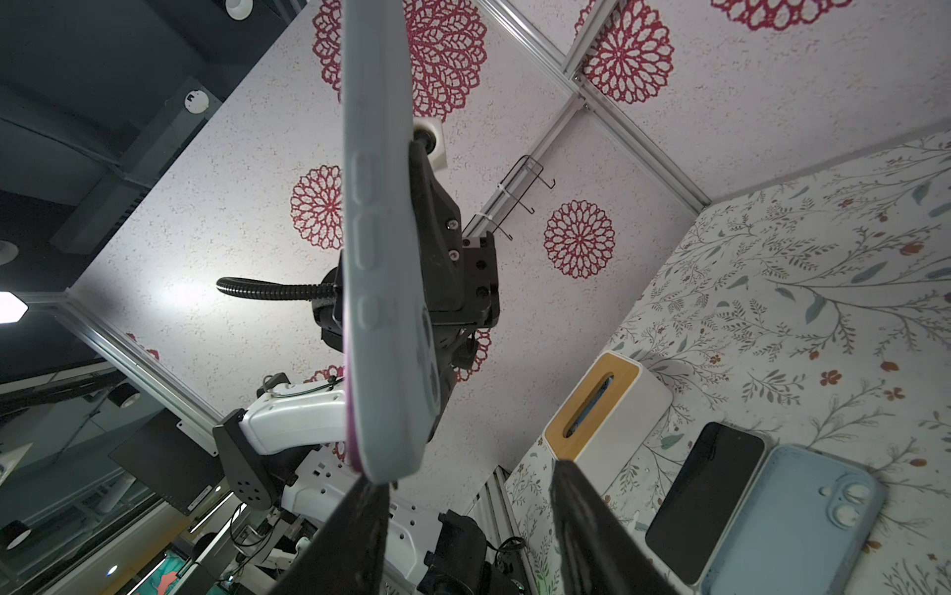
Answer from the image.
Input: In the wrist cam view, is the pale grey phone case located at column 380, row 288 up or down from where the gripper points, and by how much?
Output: Up: 58 millimeters.
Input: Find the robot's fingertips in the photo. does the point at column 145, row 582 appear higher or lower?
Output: Lower.
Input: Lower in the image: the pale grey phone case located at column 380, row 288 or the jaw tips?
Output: The jaw tips.
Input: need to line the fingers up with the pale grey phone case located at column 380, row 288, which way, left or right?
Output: Left.
